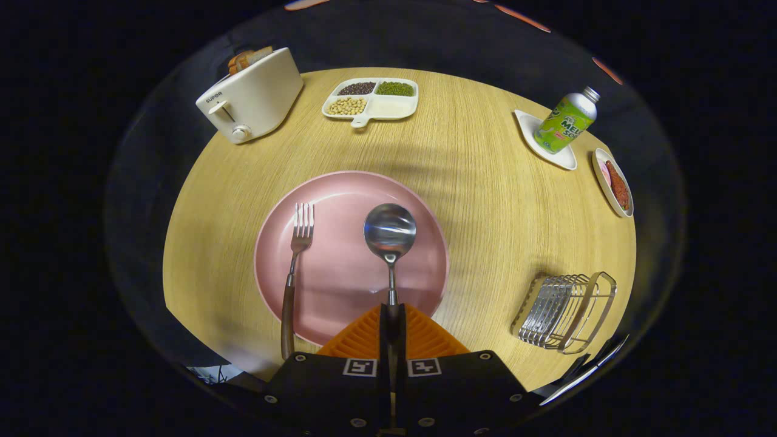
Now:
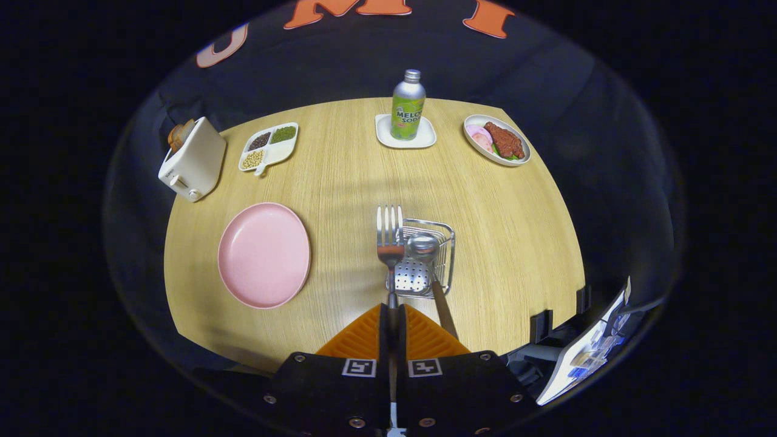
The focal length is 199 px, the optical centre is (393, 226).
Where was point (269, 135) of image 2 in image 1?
[374, 84]
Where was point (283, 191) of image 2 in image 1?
[394, 162]
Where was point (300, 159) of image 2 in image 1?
[423, 127]
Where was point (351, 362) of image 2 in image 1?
on the gripper
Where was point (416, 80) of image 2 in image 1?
[594, 100]
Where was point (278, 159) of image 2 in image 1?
[390, 116]
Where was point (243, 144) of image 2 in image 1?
[332, 86]
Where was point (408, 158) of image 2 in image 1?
[553, 176]
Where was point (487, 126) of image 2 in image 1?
[607, 165]
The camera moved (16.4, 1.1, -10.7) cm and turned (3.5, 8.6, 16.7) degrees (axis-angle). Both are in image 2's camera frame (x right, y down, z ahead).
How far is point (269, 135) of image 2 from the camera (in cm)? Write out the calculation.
Same point in image 1: (374, 84)
Lens distortion: too large to triangulate
Depth by eye ≈ 40.1 cm
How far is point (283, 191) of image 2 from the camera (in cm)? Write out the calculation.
Same point in image 1: (394, 162)
Lens distortion: too large to triangulate
Depth by eye ≈ 35.5 cm
